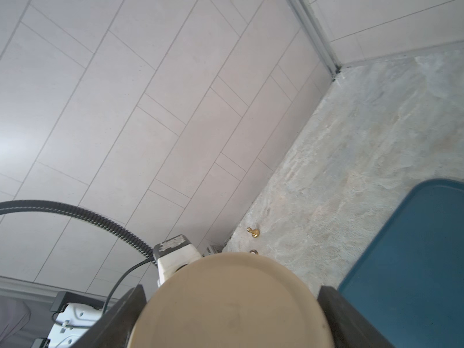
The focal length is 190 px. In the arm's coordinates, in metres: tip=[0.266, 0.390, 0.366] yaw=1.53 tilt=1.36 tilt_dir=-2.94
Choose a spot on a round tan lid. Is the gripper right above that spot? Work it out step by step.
Round tan lid: at (263, 317)
Going straight down, the gripper lands at: (231, 296)
Gap right in the image ≈ 0.021 m
Gap up in the image ≈ -0.012 m
Image right, in the arm's axes = (cos(yaw), sin(yaw)) = (cos(1.53), sin(1.53)) = (0.041, 0.999)
Image up, in the arm's axes = (-sin(yaw), cos(yaw)) = (-0.999, 0.041)
Move = gap right × image right + gap up × image up = 0.021 × (0.041, 0.999) + (-0.012) × (-0.999, 0.041) = (0.013, 0.020) m
Target = tip + move = (0.266, 0.390) + (0.013, 0.020) = (0.279, 0.410) m
Distance to move = √(0.013² + 0.020²) = 0.024 m
Lined up (within 0.02 m)? 0.024 ≥ 0.02, so no
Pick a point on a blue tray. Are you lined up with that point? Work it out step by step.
Blue tray: at (431, 280)
Going straight down, the gripper lands at: (231, 296)
Gap right in the image ≈ 0.058 m
Gap up in the image ≈ 0.079 m
Image right, in the arm's axes = (cos(yaw), sin(yaw)) = (cos(1.53), sin(1.53)) = (0.041, 0.999)
Image up, in the arm's axes = (-sin(yaw), cos(yaw)) = (-0.999, 0.041)
Move = gap right × image right + gap up × image up = 0.058 × (0.041, 0.999) + 0.079 × (-0.999, 0.041) = (-0.077, 0.061) m
Target = tip + move = (0.266, 0.390) + (-0.077, 0.061) = (0.189, 0.451) m
Distance to move = √((-0.077)² + 0.061²) = 0.098 m
Lined up (within 0.02 m)? 0.098 ≥ 0.02, so no
